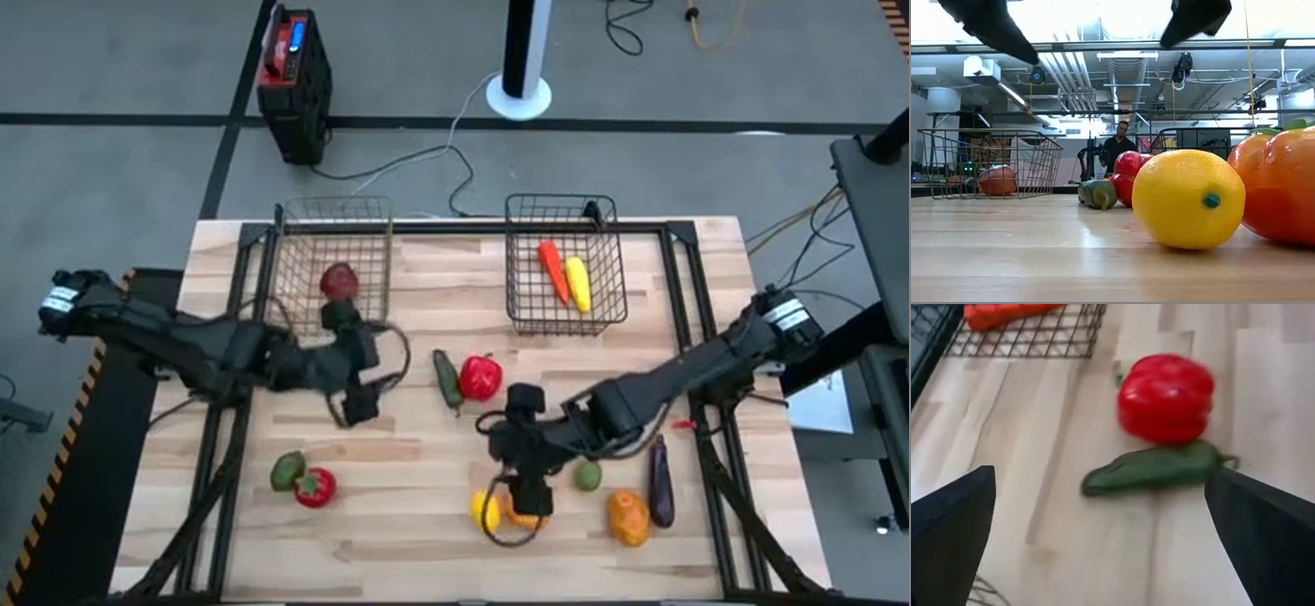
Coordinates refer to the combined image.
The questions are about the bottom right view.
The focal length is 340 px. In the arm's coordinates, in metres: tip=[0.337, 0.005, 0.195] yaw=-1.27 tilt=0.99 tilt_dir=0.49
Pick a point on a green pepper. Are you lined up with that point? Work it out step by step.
Green pepper: at (1153, 469)
Going straight down, the gripper lands at: (1156, 587)
Offset right in the picture ≈ 0.013 m
Offset up in the picture ≈ 0.086 m
Picture right, in the arm's axes = (cos(yaw), sin(yaw)) = (cos(-1.27), sin(-1.27)) = (0.296, -0.955)
Picture up, in the arm's axes = (-sin(yaw), cos(yaw)) = (0.955, 0.296)
Move = offset right × picture right + offset up × picture up = 0.013 × (0.296, -0.955) + 0.086 × (0.955, 0.296) = (0.086, 0.013) m
New position = tip + move = (0.337, 0.005) + (0.086, 0.013) = (0.423, 0.018) m
Length of the move = √(0.086² + 0.013²) = 0.087 m
Lined up (within 0.02 m)? 0.087 ≥ 0.02, so no
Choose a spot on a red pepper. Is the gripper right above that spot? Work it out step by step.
Red pepper: at (1167, 395)
Going straight down, the gripper lands at: (1156, 587)
Offset right in the picture ≈ 0.035 m
Offset up in the picture ≈ 0.132 m
Picture right, in the arm's axes = (cos(yaw), sin(yaw)) = (cos(-1.27), sin(-1.27)) = (0.296, -0.955)
Picture up, in the arm's axes = (-sin(yaw), cos(yaw)) = (0.955, 0.296)
Move = offset right × picture right + offset up × picture up = 0.035 × (0.296, -0.955) + 0.132 × (0.955, 0.296) = (0.136, 0.006) m
New position = tip + move = (0.337, 0.005) + (0.136, 0.006) = (0.473, 0.011) m
Length of the move = √(0.136² + 0.006²) = 0.136 m
Lined up (within 0.02 m)? 0.136 ≥ 0.02, so no
